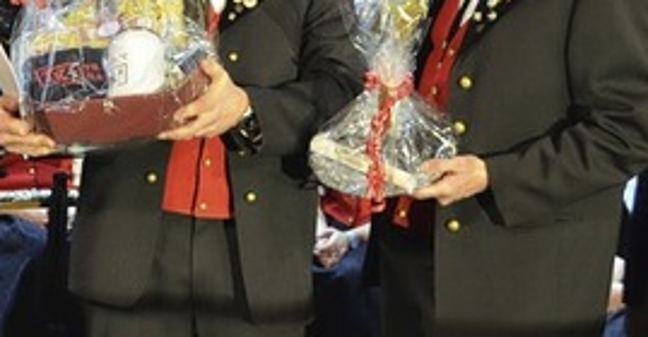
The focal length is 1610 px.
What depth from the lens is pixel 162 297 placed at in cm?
342

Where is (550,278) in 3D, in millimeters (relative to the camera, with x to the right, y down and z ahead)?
(470, 228, 3440)

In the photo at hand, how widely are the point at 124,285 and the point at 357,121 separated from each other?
61cm

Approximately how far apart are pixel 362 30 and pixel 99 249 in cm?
73

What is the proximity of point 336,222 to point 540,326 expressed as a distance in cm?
240

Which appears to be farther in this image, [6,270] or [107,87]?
[6,270]

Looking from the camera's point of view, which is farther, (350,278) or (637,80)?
(350,278)

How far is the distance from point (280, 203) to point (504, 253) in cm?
48

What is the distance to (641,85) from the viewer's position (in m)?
3.33

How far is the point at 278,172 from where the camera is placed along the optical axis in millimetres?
3416

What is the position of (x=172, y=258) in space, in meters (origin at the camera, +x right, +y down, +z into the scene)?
(-0.32, 0.19, 3.41)

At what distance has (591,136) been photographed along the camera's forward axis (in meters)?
3.30

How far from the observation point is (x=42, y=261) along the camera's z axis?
223 inches

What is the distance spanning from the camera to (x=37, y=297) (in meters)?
5.65

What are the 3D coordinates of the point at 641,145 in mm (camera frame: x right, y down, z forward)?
(636, -47, 3325)

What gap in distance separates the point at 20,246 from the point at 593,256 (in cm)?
288

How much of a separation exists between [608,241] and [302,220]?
0.65m

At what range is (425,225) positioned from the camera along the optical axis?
3542 mm

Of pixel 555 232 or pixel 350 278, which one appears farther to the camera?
pixel 350 278

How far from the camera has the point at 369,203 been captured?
11.9ft

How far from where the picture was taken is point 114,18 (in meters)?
3.05
